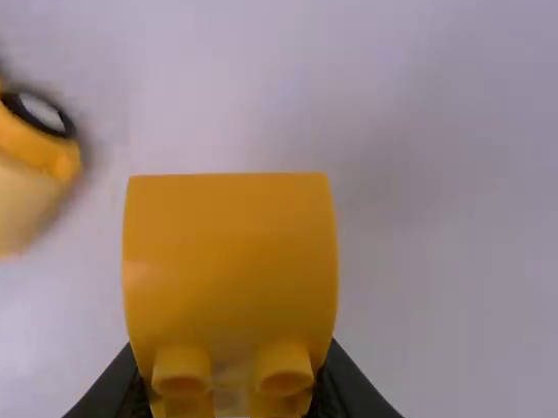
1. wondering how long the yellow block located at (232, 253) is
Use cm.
About 4.8 cm
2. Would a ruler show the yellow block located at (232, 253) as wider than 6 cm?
No
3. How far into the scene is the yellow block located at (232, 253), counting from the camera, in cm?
About 6.5 cm
